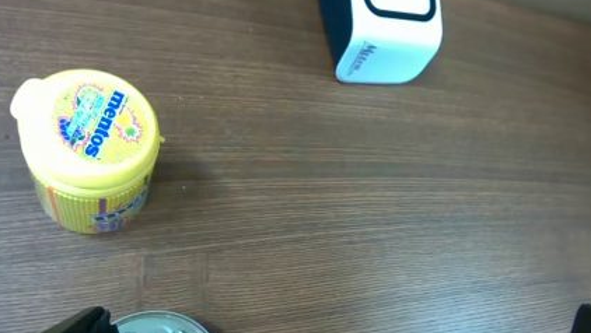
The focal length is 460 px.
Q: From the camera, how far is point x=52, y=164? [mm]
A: 194 mm.
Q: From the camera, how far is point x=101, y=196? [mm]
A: 212 mm.
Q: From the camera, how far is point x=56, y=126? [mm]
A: 193 mm.
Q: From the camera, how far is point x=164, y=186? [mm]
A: 303 mm.
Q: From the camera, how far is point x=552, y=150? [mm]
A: 461 mm.
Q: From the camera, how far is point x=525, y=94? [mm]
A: 478 mm.
